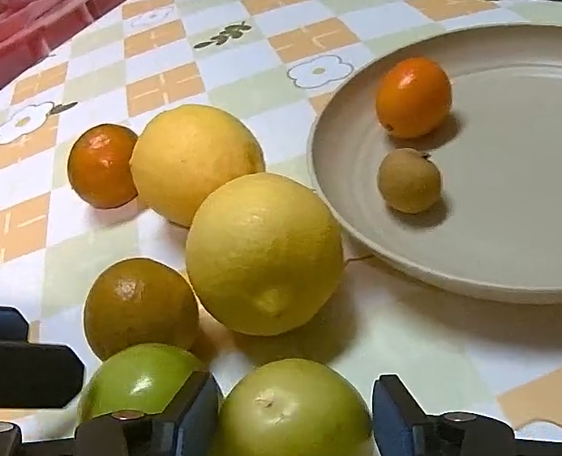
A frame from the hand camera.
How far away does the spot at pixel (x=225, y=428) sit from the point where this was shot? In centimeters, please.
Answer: ~13.7 centimeters.
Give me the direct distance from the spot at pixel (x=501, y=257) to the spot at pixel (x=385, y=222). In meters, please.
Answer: ~0.052 meters.
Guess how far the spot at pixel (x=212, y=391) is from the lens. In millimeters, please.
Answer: ~137 millimeters.
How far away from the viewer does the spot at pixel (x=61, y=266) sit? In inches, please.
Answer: ~11.7 inches.
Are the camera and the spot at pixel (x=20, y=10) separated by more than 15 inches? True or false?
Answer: True.
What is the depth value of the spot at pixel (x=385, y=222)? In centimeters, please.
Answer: ~25.2 centimeters.
